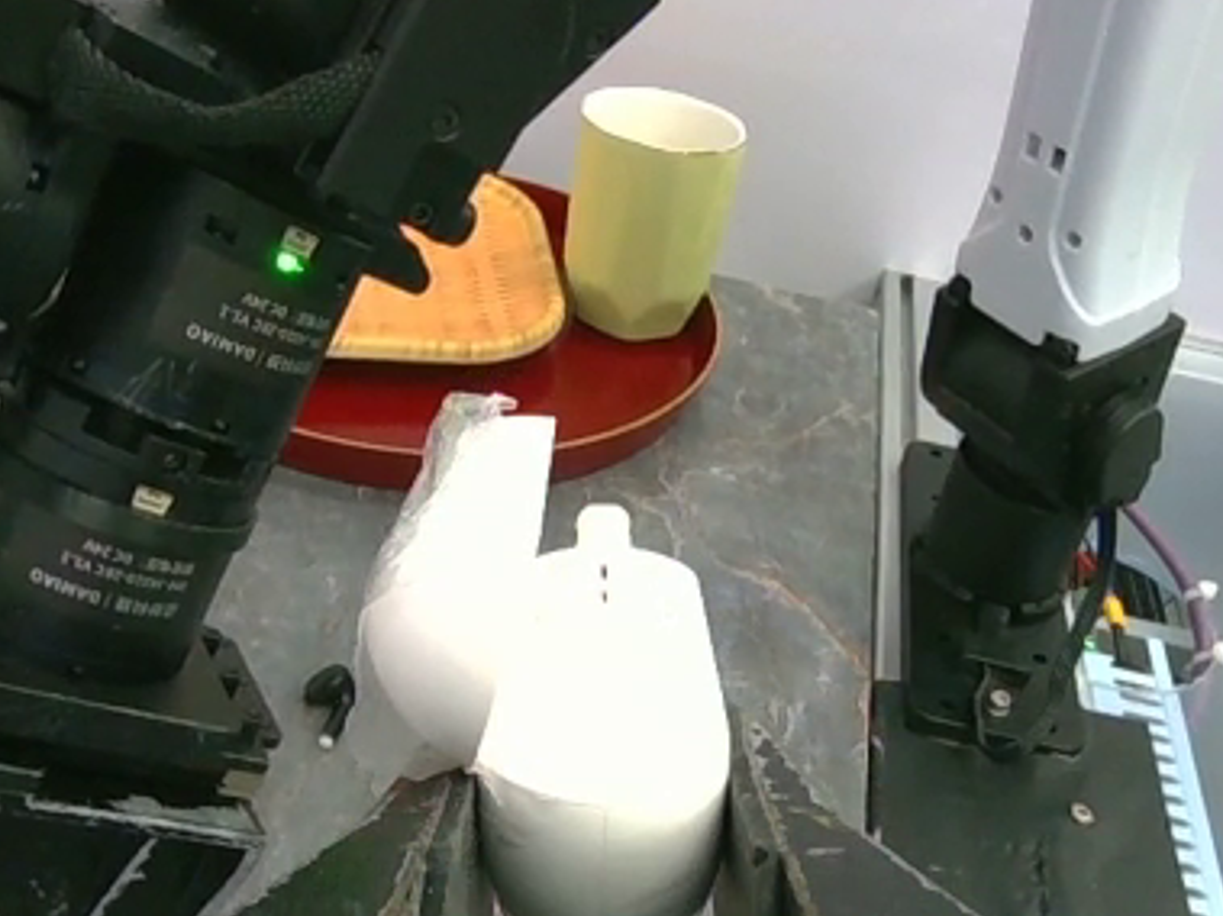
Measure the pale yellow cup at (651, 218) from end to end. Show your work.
Actual size ≈ 12.7 cm
Edges: (637, 341), (667, 91)
Size in pixels = √((667 − 637)² + (341 − 91)²) = 252 px
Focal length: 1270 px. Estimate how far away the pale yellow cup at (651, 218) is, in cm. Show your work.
Distance from the camera = focal length × actual size ÷ size in pixels = 1270 × 12.7 ÷ 252 = 64.0 cm
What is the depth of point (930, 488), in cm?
59.8
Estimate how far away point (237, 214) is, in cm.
23.0
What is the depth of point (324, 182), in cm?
22.2
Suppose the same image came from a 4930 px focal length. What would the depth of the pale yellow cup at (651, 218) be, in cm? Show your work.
Distance from the camera = focal length × actual size ÷ size in pixels = 4930 × 12.7 ÷ 252 = 248.5 cm
